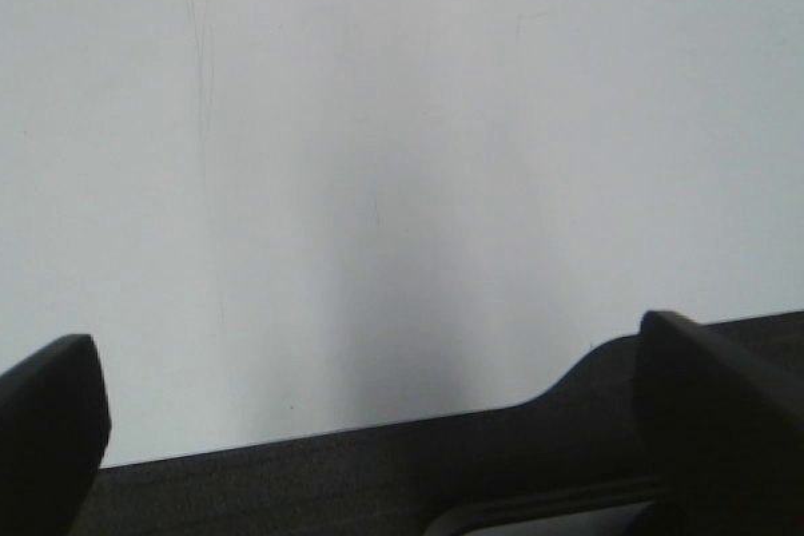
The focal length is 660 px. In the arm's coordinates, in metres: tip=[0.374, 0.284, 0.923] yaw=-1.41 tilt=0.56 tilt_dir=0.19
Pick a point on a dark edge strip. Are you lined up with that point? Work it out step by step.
Dark edge strip: at (351, 480)
Spot straight below the gripper: (370, 357)
Error right in the picture ≈ -0.007 m
Error up in the picture ≈ -0.056 m
Picture right, in the arm's axes = (cos(yaw), sin(yaw)) = (cos(-1.41), sin(-1.41)) = (0.160, -0.987)
Picture up, in the arm's axes = (-sin(yaw), cos(yaw)) = (0.987, 0.160)
Move = error right × picture right + error up × picture up = -0.007 × (0.160, -0.987) + (-0.056) × (0.987, 0.160) = (-0.056, -0.002) m
Goal = tip + move = (0.374, 0.284) + (-0.056, -0.002) = (0.318, 0.282) m
Distance to move = √((-0.056)² + (-0.002)²) = 0.056 m
Lined up (within 0.02 m)? 0.056 ≥ 0.02, so no
